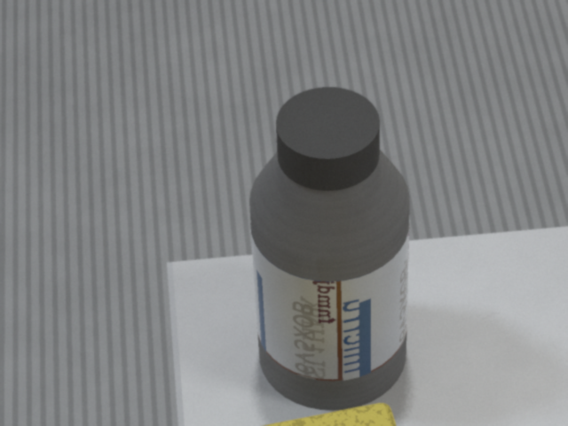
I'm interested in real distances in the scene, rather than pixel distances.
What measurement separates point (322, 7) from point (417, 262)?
122.9 centimetres

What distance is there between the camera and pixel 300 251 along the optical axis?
1.899 feet

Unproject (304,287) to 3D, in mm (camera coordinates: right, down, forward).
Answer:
(6, 22, 589)

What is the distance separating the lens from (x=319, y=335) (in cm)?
60.3

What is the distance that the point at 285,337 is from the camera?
611mm

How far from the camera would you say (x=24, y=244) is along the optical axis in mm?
1682

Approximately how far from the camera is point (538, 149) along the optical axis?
1.742 meters

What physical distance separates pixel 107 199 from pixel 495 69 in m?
0.379

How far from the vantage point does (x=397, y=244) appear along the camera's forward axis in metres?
0.589

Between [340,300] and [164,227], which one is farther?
[164,227]

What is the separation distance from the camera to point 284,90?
1805mm

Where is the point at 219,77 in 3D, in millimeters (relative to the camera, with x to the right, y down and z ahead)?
(-59, -124, 1819)

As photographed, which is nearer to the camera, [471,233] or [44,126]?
[471,233]

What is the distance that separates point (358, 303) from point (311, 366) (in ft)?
0.104

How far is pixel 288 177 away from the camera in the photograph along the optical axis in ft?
1.883

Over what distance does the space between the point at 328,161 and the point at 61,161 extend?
1207mm
